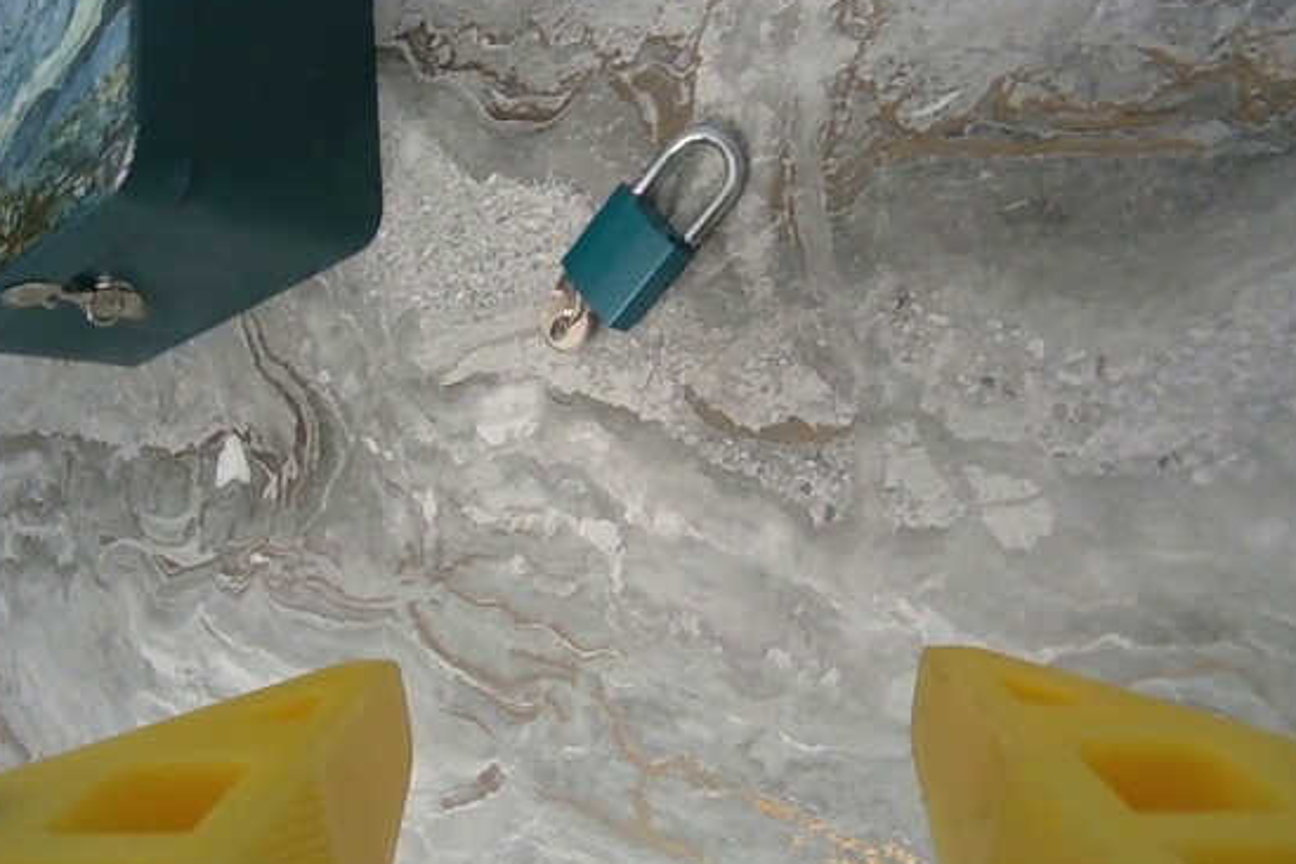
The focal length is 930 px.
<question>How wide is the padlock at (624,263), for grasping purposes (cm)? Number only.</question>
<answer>2.2</answer>
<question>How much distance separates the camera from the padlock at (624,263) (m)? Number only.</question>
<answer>0.205</answer>
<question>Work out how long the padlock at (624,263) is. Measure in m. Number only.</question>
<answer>0.049</answer>
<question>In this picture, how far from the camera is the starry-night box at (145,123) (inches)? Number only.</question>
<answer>8.7</answer>
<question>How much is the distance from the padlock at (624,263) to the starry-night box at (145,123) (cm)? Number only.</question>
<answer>12.2</answer>
